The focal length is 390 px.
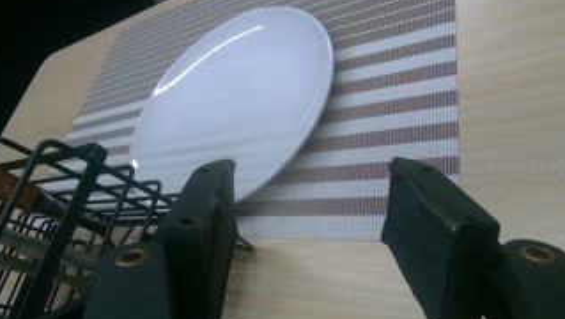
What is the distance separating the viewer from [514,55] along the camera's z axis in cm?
22.4

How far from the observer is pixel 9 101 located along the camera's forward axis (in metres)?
1.115

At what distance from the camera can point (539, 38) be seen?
0.221 metres

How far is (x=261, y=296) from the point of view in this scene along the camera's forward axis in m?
0.232

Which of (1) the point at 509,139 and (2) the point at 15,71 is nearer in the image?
(1) the point at 509,139

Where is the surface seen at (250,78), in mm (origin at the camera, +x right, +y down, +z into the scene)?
(-27, -69, 331)

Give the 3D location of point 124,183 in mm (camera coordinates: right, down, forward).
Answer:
(-69, 11, 167)

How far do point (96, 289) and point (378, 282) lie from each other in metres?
0.168

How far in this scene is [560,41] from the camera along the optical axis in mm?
214

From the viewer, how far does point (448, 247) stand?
7.1 cm

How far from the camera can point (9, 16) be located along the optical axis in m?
1.118

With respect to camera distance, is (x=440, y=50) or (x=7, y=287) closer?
(x=440, y=50)

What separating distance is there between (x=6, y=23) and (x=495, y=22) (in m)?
1.322

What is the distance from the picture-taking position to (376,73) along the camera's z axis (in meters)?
0.269

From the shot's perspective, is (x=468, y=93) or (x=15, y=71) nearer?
(x=468, y=93)

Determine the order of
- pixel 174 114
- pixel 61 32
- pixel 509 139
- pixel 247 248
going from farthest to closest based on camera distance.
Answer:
pixel 61 32 → pixel 174 114 → pixel 247 248 → pixel 509 139

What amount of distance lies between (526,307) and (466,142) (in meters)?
0.173

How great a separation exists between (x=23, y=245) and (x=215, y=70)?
229mm

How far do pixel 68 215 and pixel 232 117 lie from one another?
7.38 inches

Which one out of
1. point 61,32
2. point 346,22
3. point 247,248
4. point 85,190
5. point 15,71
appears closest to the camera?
point 85,190

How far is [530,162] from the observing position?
192mm

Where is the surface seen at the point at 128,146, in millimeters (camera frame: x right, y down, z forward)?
(-158, -14, 391)

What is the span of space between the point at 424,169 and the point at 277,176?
0.180 m
